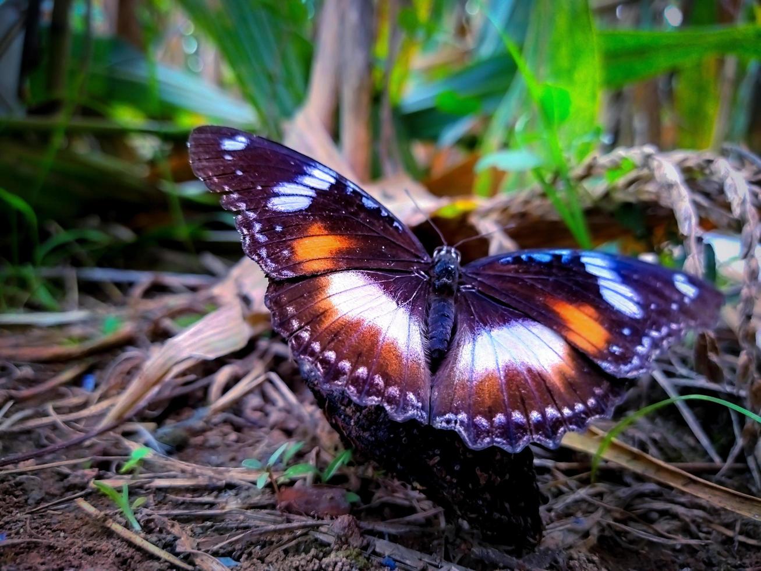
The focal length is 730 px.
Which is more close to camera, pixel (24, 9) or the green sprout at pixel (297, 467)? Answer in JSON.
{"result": "green sprout at pixel (297, 467)"}

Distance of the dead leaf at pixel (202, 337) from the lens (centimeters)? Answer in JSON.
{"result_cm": 12.3}

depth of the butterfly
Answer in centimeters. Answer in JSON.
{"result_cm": 11.1}

